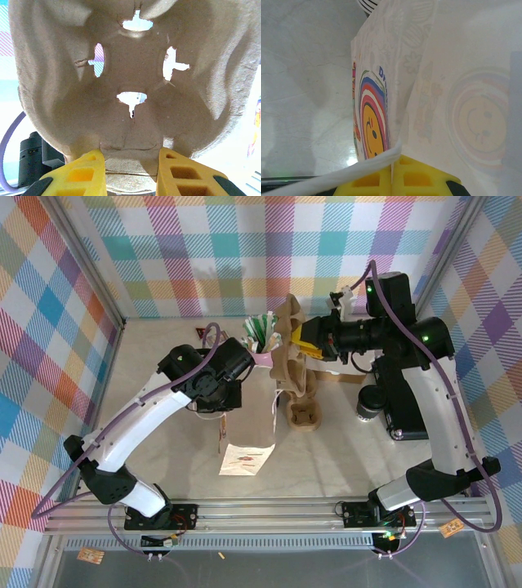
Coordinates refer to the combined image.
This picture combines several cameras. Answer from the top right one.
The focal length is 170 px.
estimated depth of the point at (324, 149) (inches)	14
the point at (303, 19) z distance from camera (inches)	12
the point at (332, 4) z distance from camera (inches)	12
